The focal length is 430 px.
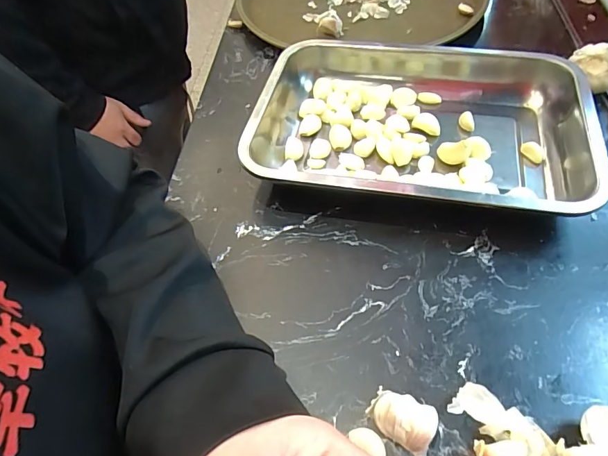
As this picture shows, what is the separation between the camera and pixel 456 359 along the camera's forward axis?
0.31 m

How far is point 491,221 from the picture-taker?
0.37m

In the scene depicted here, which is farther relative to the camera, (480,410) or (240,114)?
(240,114)

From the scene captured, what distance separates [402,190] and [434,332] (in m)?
0.11

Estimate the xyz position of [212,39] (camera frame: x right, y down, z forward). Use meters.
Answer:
(-0.355, -0.748, 1.712)

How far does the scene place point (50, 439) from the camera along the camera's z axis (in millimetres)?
187

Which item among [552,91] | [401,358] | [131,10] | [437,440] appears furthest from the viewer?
[131,10]

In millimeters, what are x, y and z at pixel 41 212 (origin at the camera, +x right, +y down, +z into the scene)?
(-130, -8, 224)

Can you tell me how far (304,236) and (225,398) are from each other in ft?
0.60

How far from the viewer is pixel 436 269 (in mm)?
351

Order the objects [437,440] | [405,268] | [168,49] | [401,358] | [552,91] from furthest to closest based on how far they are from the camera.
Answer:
[168,49], [552,91], [405,268], [401,358], [437,440]

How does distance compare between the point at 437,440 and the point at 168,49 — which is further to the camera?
the point at 168,49

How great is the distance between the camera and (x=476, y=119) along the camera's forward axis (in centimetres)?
44.1

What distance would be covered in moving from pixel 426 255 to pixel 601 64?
27.5 cm

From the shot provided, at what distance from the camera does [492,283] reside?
1.110ft

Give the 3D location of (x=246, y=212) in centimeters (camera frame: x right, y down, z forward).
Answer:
(-5.1, -1.5, 40.2)

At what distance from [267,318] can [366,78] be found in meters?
0.28

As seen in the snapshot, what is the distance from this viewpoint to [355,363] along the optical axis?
1.034 feet

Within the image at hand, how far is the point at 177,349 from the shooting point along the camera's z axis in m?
0.24

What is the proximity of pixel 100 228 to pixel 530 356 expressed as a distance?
308 mm

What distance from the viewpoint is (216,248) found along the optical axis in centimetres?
37.9

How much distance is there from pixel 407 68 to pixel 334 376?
1.126 feet

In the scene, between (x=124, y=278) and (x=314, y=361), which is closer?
(x=124, y=278)
